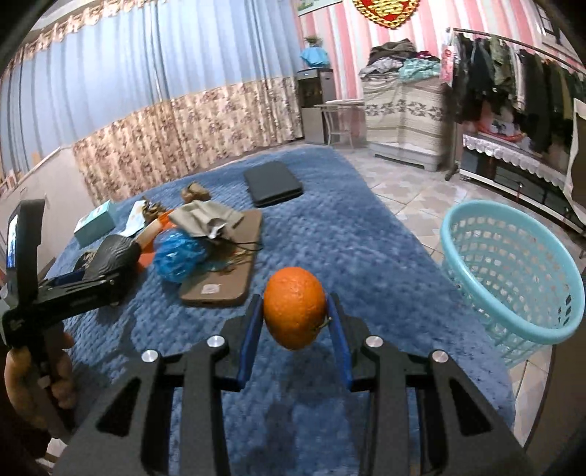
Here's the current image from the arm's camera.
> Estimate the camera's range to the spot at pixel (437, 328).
~13.5 centimeters.
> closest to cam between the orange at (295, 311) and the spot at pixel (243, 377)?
The spot at pixel (243, 377).
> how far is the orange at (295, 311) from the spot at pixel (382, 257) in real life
~13.2 centimeters.
